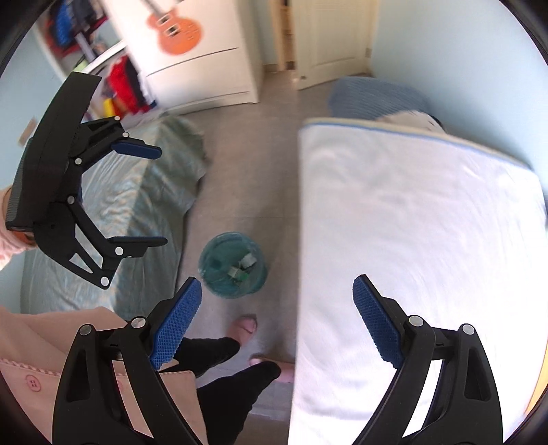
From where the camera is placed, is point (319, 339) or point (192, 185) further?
point (192, 185)

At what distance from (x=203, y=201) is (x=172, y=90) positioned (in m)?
0.957

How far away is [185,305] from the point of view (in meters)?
0.091

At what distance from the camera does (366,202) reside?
0.760 feet

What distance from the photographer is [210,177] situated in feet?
3.598

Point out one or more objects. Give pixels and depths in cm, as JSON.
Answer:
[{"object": "white cover", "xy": [411, 239], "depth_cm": 22.2}, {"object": "green-covered bed", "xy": [130, 205], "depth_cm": 61.0}, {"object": "white wardrobe", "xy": [205, 61], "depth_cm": 99.9}]

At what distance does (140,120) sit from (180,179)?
40.97 inches

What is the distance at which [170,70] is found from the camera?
1011mm

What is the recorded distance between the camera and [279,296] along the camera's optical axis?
33.16 inches

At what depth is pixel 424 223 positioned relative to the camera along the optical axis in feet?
0.741

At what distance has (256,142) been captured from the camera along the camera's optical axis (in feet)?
3.850

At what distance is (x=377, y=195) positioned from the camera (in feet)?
0.768

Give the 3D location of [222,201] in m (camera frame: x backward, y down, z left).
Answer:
(-1.032, -0.112, 0.274)

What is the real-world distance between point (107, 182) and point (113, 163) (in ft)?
0.326

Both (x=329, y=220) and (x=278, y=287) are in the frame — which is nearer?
(x=329, y=220)

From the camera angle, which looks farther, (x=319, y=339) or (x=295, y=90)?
(x=295, y=90)

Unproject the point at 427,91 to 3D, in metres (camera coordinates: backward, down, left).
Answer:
(-0.746, -0.714, -0.813)

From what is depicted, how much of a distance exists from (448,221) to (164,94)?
175.3 cm
